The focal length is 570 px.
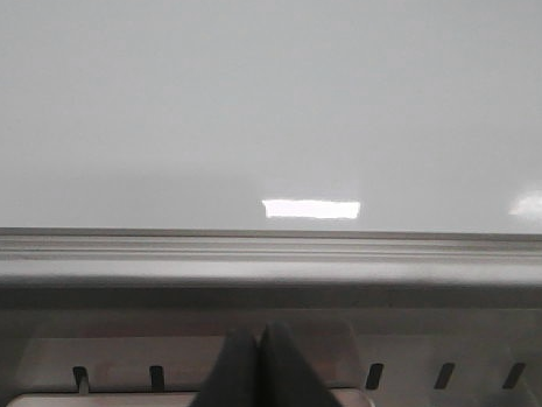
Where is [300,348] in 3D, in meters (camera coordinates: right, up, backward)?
(0.016, -0.080, -0.315)

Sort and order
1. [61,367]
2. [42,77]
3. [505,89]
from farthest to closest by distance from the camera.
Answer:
[61,367]
[505,89]
[42,77]

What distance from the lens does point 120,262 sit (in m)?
0.20

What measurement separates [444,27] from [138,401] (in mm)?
249

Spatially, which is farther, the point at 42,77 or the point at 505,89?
the point at 505,89

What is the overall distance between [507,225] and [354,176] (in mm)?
61

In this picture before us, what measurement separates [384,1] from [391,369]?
0.20 m

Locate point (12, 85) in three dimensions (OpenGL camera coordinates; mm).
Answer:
(-92, 42, -203)

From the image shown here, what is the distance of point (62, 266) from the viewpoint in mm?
204

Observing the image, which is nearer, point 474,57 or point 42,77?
point 42,77

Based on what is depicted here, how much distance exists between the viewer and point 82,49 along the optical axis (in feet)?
0.68

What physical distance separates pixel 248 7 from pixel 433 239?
11.3cm

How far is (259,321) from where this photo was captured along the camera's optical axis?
239 mm

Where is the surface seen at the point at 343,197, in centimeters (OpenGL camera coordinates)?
(2.7, 0.2, -21.6)

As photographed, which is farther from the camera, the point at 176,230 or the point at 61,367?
the point at 61,367

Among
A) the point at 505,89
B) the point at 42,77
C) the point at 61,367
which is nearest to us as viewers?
the point at 42,77

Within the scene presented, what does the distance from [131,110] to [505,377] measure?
0.26 metres

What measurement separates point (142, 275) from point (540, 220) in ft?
0.50

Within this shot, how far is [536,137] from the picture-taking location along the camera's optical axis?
0.735ft

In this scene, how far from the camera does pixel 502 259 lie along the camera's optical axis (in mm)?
216

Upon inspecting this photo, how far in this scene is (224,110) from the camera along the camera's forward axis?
0.21m

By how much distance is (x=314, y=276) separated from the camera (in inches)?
8.33

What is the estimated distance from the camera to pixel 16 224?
0.20 meters
